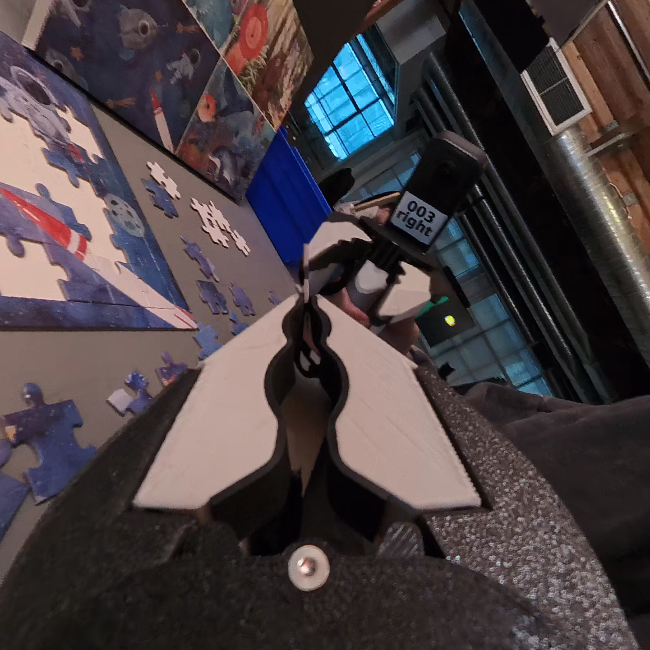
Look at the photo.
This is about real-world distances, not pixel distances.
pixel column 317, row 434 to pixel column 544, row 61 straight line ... 4.04 m.
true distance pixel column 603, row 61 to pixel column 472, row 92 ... 1.83 m.
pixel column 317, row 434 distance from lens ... 0.36 m.
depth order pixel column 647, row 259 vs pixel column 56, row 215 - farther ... Pixel column 647, row 259.
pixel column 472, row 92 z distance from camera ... 4.95 m.
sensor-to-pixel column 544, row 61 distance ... 3.15 m.
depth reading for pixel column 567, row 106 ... 3.14 m.
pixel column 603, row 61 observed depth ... 3.36 m.
